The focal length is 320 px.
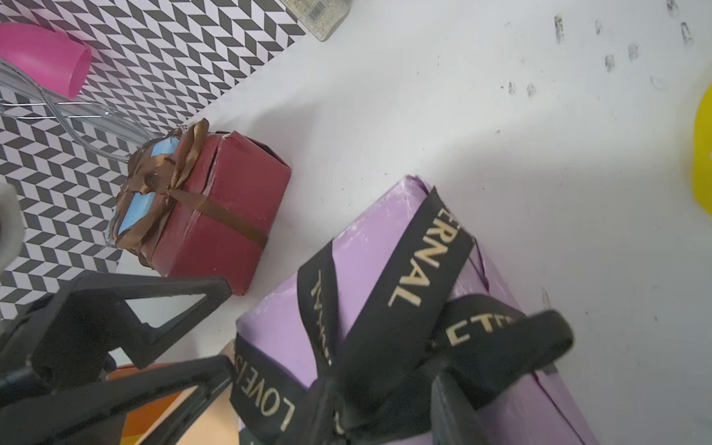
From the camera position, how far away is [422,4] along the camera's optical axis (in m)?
0.30

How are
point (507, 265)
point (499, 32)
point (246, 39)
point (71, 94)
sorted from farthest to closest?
point (71, 94) > point (246, 39) > point (499, 32) > point (507, 265)

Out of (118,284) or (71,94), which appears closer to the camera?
(118,284)

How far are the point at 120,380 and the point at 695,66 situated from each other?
0.30 meters

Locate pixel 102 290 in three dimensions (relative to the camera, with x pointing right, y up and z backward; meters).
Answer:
(-0.147, -0.036, -0.188)

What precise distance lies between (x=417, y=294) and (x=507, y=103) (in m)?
0.16

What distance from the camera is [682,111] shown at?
152mm

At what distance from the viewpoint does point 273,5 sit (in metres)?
0.42

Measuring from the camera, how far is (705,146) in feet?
0.47

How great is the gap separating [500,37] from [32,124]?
0.83 metres

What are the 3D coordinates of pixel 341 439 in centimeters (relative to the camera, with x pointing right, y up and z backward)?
(-0.5, -6.7, -10.9)

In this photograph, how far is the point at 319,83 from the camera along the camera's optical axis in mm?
363

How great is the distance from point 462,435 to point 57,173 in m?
0.86

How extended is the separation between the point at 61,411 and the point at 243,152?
229 millimetres

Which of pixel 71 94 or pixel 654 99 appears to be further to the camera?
pixel 71 94

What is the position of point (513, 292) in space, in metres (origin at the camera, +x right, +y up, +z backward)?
(0.083, -0.034, -0.173)

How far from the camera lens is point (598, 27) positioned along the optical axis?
18.9cm

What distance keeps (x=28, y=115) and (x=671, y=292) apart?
0.93 metres

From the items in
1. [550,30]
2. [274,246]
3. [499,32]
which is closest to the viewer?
[550,30]

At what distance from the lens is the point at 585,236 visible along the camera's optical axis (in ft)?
0.53

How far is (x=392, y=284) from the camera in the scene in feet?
0.38

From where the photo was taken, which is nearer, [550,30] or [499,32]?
[550,30]

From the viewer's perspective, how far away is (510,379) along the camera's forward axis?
0.09 meters
